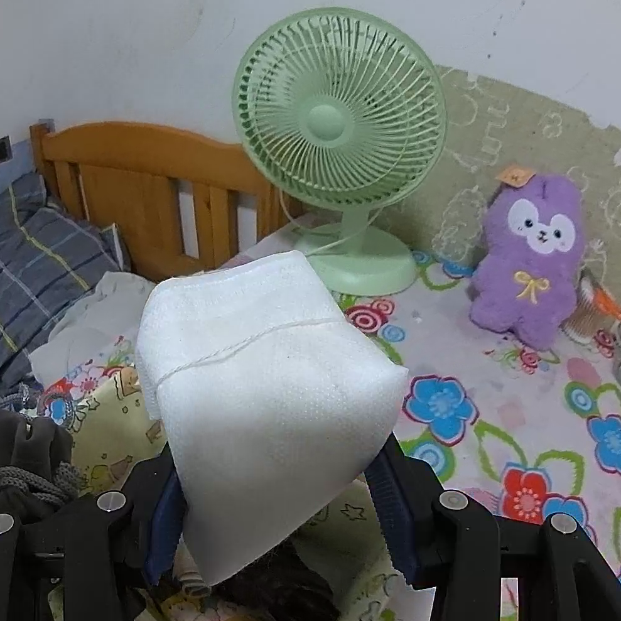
Operator: Does the white towel near (275, 401) measure less than 3 cm from side to side? Return a boolean.
Robot: False
Operator: Guess how far the green desk fan near (338, 103) is from the lens. I need it in centimetres. Just the number.
Robot: 30.0
Operator: Order the purple plush toy near (523, 282) and the white towel near (275, 401) by distance to the camera: which is closest?
Robot: white towel
Operator: how far is it the purple plush toy near (523, 282) to the green desk fan near (338, 103)
I need it in centimetres. Just the number.
Robot: 28.3
